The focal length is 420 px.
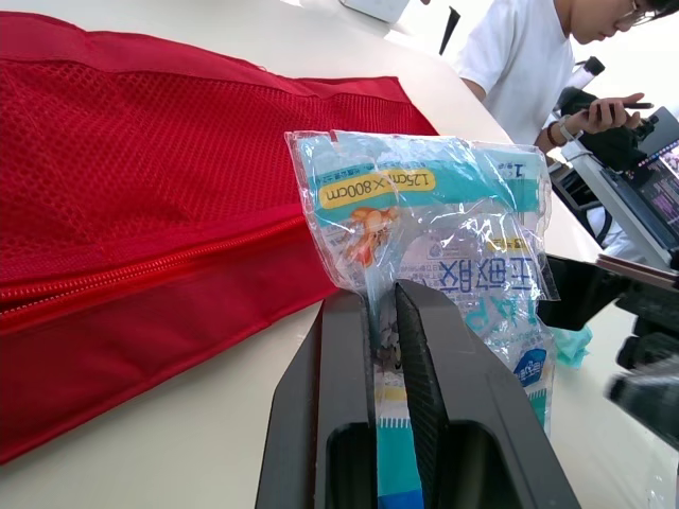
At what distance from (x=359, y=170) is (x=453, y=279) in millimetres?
41

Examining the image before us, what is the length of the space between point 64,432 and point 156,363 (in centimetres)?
3.4

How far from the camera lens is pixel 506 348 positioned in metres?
0.119

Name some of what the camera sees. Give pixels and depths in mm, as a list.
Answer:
- person [530,65]: 922 mm

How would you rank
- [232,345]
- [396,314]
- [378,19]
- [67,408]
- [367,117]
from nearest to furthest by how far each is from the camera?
[396,314] < [67,408] < [232,345] < [367,117] < [378,19]

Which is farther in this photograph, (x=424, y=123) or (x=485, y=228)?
(x=424, y=123)

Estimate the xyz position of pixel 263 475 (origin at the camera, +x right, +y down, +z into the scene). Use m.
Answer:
(-0.011, 0.030, 0.057)

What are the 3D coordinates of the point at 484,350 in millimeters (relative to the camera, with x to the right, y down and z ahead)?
(24, 16, 69)

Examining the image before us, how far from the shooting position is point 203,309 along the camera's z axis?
17.1 centimetres

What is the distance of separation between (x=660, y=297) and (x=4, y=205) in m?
0.276

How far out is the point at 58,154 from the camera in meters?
0.165

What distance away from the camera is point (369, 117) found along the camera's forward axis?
375 millimetres

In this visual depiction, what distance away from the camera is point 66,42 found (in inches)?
7.90

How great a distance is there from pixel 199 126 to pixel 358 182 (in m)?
0.153

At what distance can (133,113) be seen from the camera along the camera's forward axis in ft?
0.667

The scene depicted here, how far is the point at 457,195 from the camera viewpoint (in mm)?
125

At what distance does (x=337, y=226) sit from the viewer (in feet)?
0.354
